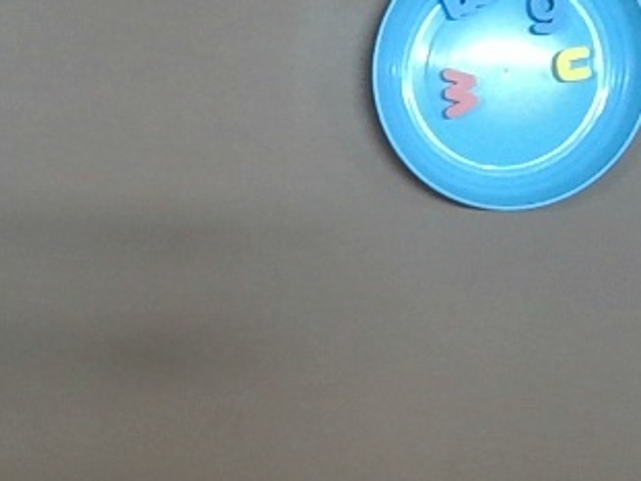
In camera coordinates, the surface at (446, 345) has a depth of 24in.
In camera coordinates, the sky blue round plate at (514, 162) has a depth of 23in.
In camera coordinates, the surface at (553, 118) has a depth of 23in.
In camera coordinates, the surface at (339, 170) has a depth of 24in.
In camera coordinates, the surface at (91, 223) has a depth of 24in.
In camera coordinates, the surface at (58, 240) has a depth of 24in.
The vector from the surface at (339, 170) to the sky blue round plate at (514, 162) has a length of 5in.
In the real scene, the surface at (58, 240) and the surface at (553, 118) are separated by 15in, point to point.
